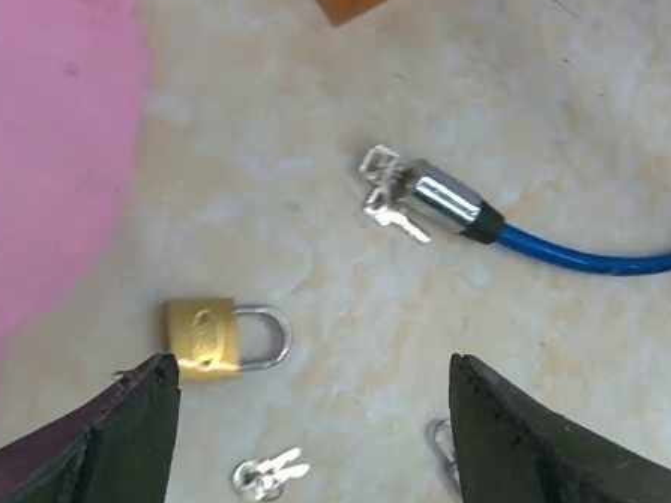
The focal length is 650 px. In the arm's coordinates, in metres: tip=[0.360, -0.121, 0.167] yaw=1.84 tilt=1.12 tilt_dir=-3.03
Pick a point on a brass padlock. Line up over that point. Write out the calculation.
Brass padlock: pixel (203, 334)
Where the gripper would land: (204, 403)
Gap right in the picture ≈ -0.004 m
Gap up in the picture ≈ 0.029 m
Picture right, in the arm's axes = (cos(yaw), sin(yaw)) = (cos(1.84), sin(1.84)) = (-0.266, 0.964)
Picture up, in the arm's axes = (-sin(yaw), cos(yaw)) = (-0.964, -0.266)
Move = gap right * picture right + gap up * picture up = -0.004 * (-0.266, 0.964) + 0.029 * (-0.964, -0.266) = (-0.027, -0.012) m
Target = tip + move = (0.360, -0.121) + (-0.027, -0.012) = (0.333, -0.133) m
Distance to move = sqrt((-0.027)^2 + (-0.012)^2) = 0.030 m
Lined up before the move (within 0.02 m)? 0.030 >= 0.02, so no
